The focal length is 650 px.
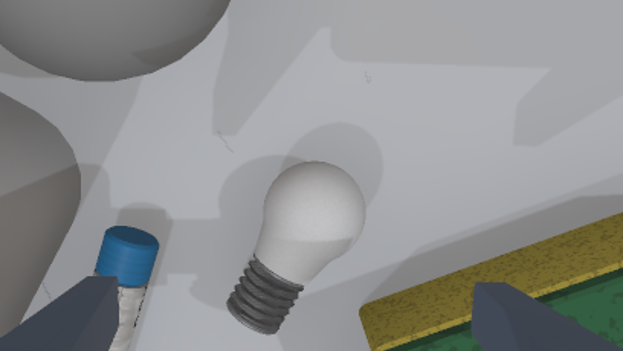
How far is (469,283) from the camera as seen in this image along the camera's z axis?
184mm

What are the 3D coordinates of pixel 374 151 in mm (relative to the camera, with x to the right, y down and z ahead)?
(18, -7, 188)

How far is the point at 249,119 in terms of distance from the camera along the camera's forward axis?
18.4 centimetres

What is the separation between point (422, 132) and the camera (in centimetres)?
18.8

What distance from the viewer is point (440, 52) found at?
0.18 metres

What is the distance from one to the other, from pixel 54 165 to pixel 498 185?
0.12 m

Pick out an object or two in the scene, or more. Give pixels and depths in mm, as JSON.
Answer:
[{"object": "bulb", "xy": [296, 240], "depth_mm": 165}, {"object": "sponge", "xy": [594, 278], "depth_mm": 164}]

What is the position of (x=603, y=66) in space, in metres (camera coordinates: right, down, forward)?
(0.080, -0.030, 0.188)

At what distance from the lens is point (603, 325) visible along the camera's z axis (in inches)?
6.35

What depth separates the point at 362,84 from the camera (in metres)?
0.18

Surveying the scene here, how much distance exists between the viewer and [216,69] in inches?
7.13

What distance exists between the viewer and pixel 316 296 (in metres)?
0.20
